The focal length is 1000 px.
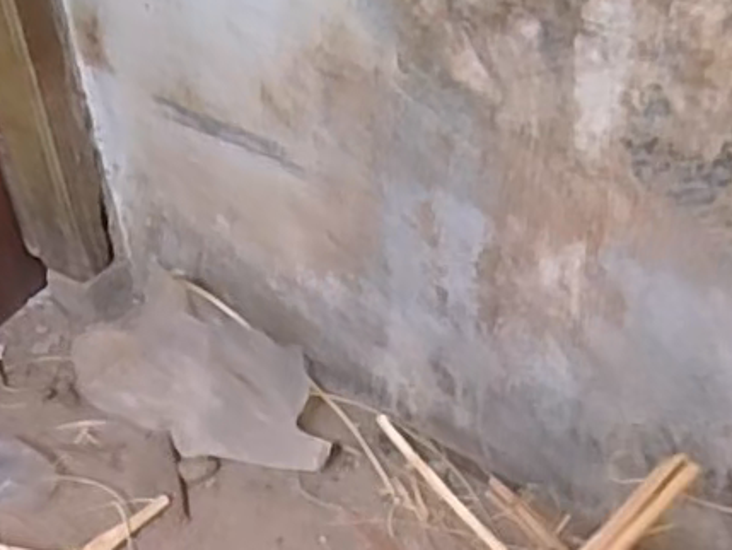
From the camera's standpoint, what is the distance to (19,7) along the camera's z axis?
0.971 metres

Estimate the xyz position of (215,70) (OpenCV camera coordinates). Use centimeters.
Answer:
(-14.0, -19.0, 93.1)

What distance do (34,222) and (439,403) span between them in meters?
0.515

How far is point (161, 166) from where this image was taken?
3.539 feet

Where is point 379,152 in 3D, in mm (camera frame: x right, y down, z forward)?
(12, -105, 866)

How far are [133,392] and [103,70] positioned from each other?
34.0cm

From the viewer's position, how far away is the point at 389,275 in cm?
94.8

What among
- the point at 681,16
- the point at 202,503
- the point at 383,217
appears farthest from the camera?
the point at 202,503

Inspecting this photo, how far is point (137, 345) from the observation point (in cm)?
110.6

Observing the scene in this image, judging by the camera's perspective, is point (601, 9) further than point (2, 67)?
No

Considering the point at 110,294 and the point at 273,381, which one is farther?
the point at 110,294

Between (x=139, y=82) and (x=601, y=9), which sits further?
(x=139, y=82)

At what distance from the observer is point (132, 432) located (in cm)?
107.7

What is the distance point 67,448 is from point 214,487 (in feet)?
0.552

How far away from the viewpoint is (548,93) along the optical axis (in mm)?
736

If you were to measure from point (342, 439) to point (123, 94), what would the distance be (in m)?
0.429

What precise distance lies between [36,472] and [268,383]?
256 mm

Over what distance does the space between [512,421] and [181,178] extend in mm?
427

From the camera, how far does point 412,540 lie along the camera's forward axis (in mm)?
966

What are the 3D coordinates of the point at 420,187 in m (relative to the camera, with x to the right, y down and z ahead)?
(0.047, -0.075, 0.860)

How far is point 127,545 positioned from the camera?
96.2cm

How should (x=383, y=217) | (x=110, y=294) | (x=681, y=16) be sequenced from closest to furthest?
(x=681, y=16) → (x=383, y=217) → (x=110, y=294)

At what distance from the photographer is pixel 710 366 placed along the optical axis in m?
0.791
